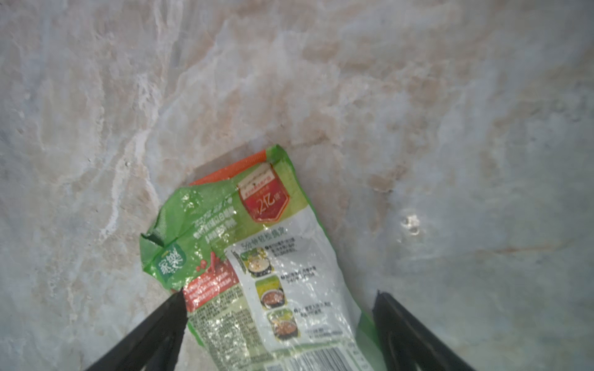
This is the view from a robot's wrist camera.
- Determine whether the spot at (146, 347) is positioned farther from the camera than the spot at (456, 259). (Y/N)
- N
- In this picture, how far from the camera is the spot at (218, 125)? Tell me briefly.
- Roughly 117 mm.
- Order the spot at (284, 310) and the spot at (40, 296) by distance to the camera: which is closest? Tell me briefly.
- The spot at (284, 310), it seems.
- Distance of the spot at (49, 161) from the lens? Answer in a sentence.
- The depth is 155 mm.
